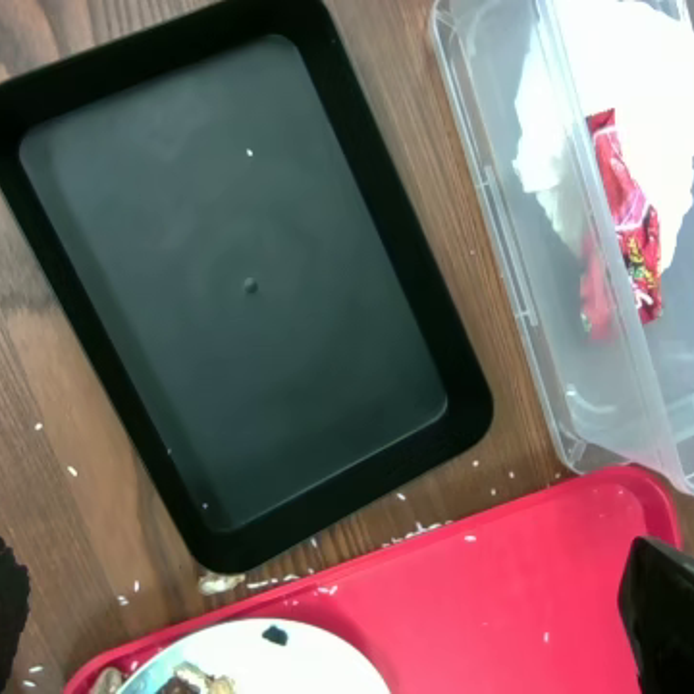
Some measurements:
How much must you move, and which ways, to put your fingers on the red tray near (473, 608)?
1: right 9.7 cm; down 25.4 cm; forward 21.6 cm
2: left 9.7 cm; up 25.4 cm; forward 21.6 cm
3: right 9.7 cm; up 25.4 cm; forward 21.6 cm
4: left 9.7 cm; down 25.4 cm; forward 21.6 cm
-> 1
